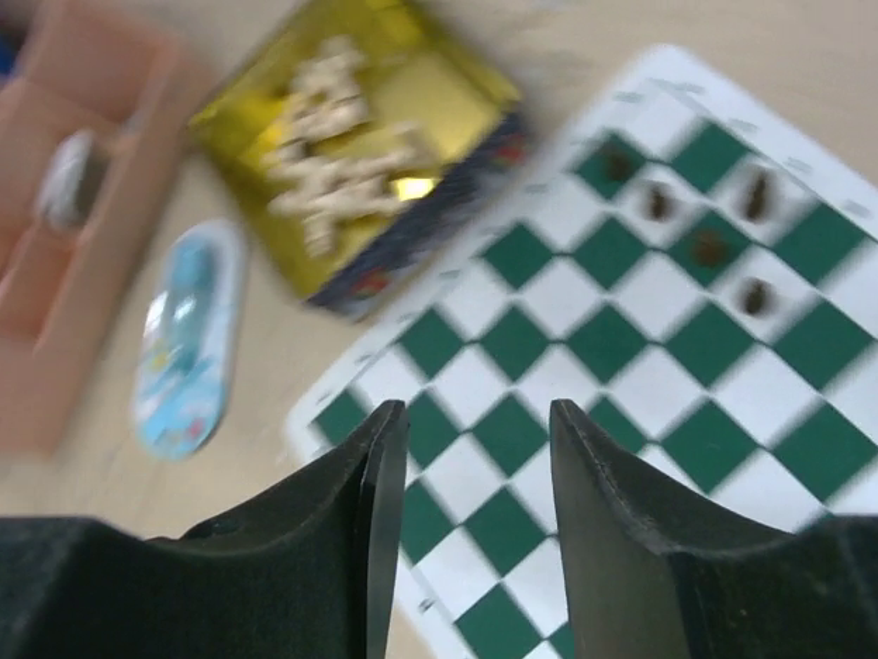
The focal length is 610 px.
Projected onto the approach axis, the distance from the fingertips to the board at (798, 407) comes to 8.1 centimetres.
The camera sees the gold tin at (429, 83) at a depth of 40.4 centimetres.
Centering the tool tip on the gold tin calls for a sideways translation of 3.4 centimetres to the left.
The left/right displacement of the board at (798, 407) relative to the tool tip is 15.5 centimetres to the right.
